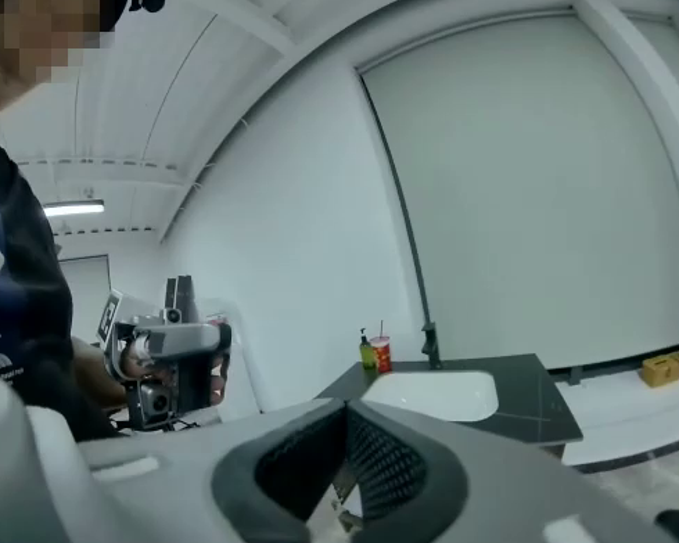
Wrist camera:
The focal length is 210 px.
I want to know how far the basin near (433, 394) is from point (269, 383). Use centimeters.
136.3 cm

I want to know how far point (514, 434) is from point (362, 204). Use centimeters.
97.7 cm

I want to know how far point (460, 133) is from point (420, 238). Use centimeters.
53.6 cm

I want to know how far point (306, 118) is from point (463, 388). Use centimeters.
154.9 cm

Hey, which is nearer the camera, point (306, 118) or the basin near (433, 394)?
the basin near (433, 394)

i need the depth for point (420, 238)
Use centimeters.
93.9 cm

